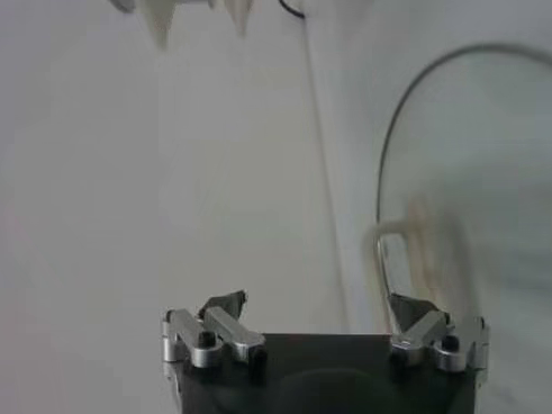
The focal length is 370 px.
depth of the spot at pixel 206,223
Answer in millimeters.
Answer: about 580 millimeters
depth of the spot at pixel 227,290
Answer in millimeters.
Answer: about 579 millimeters
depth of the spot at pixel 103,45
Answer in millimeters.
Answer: about 582 millimeters
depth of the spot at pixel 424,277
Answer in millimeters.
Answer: about 313 millimeters
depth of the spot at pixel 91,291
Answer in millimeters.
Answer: about 572 millimeters
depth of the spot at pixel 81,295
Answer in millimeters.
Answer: about 572 millimeters
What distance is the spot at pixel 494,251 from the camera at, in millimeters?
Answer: about 222 millimeters
